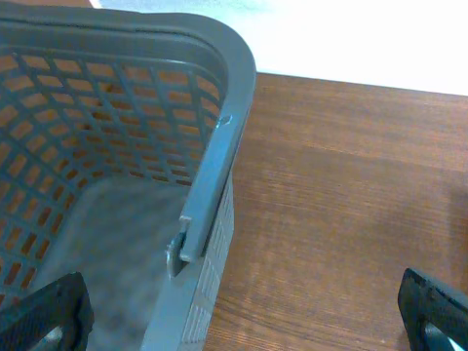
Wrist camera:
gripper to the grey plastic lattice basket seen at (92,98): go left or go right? Left.
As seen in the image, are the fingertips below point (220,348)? No.
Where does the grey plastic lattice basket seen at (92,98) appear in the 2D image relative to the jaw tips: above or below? Above.
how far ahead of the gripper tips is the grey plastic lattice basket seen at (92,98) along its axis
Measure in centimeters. 27.2 centimeters.
